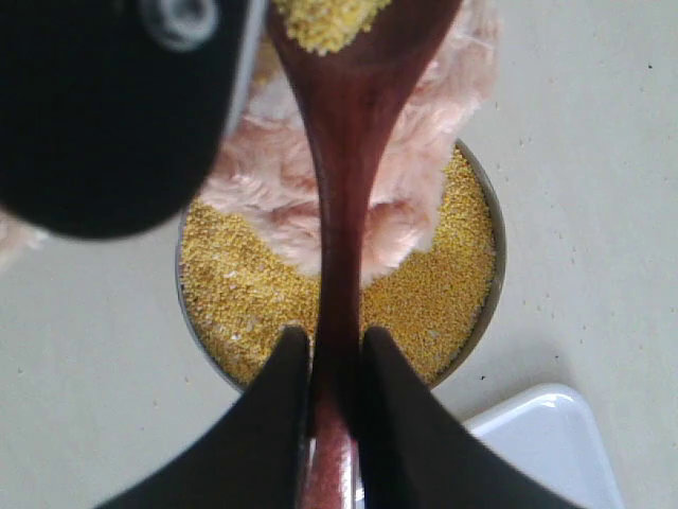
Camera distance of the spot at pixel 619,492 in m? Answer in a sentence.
The spot at pixel 619,492 sits 0.358 m from the camera.
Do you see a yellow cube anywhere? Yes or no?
No.
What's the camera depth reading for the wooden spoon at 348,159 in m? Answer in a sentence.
The depth at the wooden spoon at 348,159 is 0.102 m.
